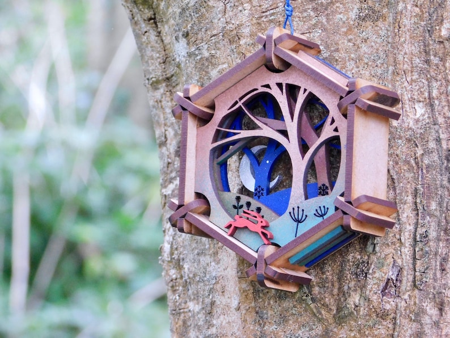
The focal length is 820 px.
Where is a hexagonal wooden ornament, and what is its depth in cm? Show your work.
Location: (284, 159)
Opposite edges: (259, 284), (305, 39)
Span in the image = √((305 - 259)² + (284 - 39)²) = 249 px
Real span ≈ 10.1 cm
Depth = focal length × real span / span in the image = 820 × 10.1 / 249 = 33.3 cm
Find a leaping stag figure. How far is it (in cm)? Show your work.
Location: (250, 225)
Opposite edges: (230, 220), (272, 233)
Span in the image = √((272 - 230)² + (233 - 220)²) = 44 px
Real span ≈ 1.8 cm
Depth = focal length × real span / span in the image = 820 × 1.8 / 44 = 33.5 cm
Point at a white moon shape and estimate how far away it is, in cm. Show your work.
Location: (249, 170)
Opposite edges: (250, 149), (254, 190)
Span in the image = √((254 - 250)² + (190 - 149)²) = 41 px
Real span ≈ 1.8 cm
Depth = focal length × real span / span in the image = 820 × 1.8 / 41 = 36.0 cm
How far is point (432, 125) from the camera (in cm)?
33.3
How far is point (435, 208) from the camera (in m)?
0.328
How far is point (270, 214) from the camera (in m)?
0.336
